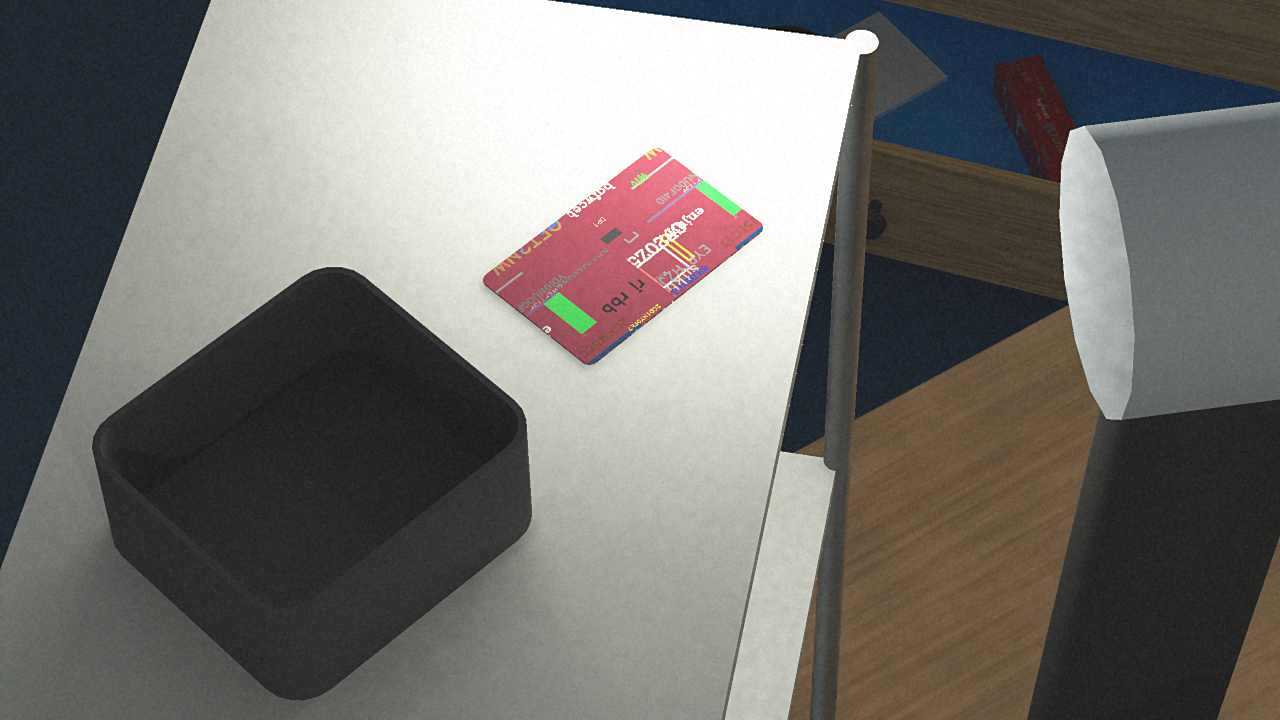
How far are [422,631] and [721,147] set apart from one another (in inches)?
8.88

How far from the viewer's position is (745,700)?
1.366 metres

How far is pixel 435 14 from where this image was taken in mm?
1248

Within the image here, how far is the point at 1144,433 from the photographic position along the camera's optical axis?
43.02 inches

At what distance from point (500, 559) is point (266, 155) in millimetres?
194

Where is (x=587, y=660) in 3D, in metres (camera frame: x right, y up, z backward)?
(-0.017, -0.094, -1.075)

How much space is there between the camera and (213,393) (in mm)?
1108

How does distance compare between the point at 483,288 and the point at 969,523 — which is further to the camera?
the point at 969,523

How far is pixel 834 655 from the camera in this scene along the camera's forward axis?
1548 millimetres

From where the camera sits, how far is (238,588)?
103.6 centimetres

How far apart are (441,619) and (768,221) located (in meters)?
0.196

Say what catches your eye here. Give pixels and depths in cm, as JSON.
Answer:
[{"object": "card", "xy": [622, 255], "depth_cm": 117.6}]

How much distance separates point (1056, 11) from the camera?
2.719 m

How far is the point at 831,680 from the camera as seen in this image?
5.132 ft

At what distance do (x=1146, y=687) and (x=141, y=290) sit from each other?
382 mm

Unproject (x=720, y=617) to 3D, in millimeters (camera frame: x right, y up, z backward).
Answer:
(26, -82, -1085)

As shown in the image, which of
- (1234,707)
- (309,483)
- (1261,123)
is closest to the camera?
(1261,123)

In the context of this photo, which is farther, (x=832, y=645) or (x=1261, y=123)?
(x=832, y=645)
